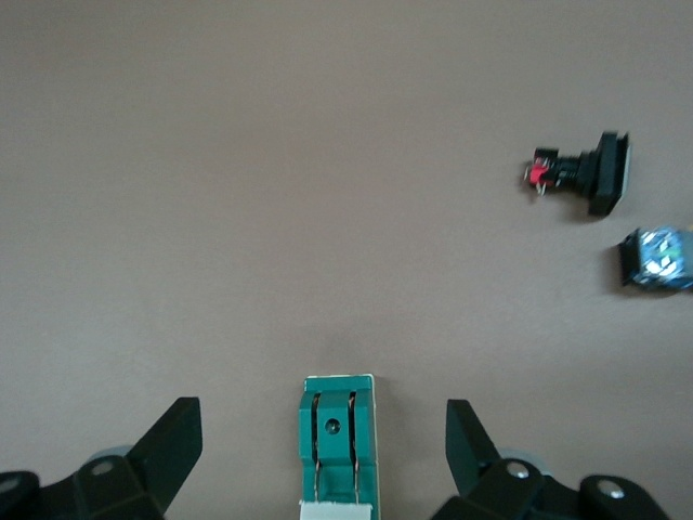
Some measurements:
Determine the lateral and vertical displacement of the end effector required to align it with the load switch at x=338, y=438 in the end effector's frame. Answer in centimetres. 0.4 centimetres to the right / 4.1 centimetres down
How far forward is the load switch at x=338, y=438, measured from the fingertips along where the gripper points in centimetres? 6.8 centimetres
